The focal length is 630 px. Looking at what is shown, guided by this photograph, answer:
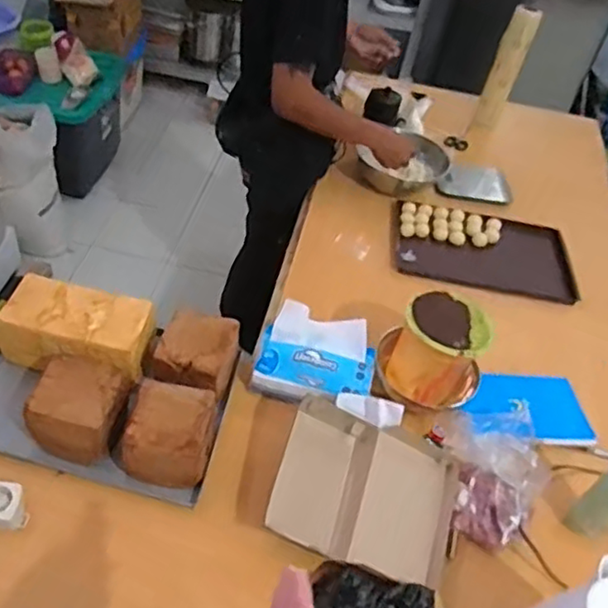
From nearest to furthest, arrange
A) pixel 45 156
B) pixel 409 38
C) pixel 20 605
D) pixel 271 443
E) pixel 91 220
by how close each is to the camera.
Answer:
pixel 20 605
pixel 271 443
pixel 45 156
pixel 91 220
pixel 409 38

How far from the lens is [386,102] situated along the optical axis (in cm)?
152.8

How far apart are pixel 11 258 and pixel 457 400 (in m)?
1.35

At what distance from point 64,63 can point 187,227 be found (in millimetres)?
717

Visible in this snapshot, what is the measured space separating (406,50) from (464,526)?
2.20 m

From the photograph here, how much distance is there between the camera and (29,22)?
216.4 cm

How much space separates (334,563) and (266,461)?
179 mm

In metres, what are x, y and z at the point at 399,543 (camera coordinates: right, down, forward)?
(0.132, 0.343, 0.932)

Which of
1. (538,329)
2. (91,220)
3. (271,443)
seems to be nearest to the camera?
(271,443)

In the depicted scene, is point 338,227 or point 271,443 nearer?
point 271,443

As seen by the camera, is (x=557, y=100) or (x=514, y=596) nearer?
(x=514, y=596)

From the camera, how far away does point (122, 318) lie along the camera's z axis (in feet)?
3.17

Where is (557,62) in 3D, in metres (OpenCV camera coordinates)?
(0.897, -0.869, 2.401)

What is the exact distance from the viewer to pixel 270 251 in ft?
5.12

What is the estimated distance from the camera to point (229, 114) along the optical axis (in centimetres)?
142.7

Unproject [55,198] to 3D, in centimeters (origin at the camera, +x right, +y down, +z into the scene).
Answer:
(-82.6, -34.8, 201.5)

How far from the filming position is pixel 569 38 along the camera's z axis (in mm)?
2351

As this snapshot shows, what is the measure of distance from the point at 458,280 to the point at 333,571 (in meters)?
0.71

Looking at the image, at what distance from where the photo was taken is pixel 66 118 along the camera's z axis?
2.09m

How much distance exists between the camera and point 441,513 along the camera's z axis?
92.4 cm

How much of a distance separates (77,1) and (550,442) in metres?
2.12

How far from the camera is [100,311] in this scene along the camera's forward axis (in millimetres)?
972

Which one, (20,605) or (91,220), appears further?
(91,220)
